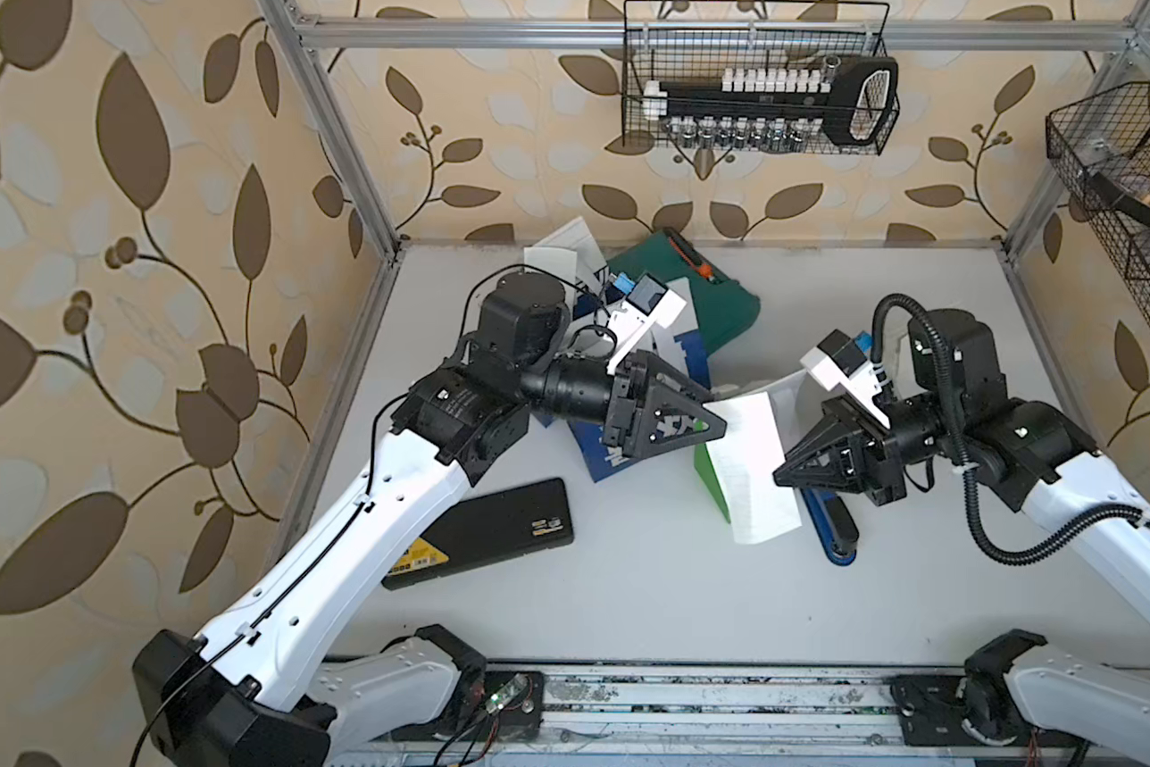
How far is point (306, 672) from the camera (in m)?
0.416
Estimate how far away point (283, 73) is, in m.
0.948
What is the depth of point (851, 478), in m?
0.593
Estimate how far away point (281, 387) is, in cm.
94.6
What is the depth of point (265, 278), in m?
0.896
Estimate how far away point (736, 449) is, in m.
0.611
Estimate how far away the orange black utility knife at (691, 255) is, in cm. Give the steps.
Endpoints: (664, 228), (718, 282)
True size: about 13.0 cm
Size in the image = sqrt((718 - 664)^2 + (282 - 228)^2) = 76 px
Focal length: about 660 px
Depth = focal length * true size / size in the image = 660 * 13.0 / 76 = 112.9 cm
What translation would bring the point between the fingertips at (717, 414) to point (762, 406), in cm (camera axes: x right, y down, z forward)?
4.1, -0.7, -0.1
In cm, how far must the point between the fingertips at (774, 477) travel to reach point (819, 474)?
4.4
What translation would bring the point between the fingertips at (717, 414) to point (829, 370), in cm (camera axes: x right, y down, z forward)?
9.5, -4.3, -2.6
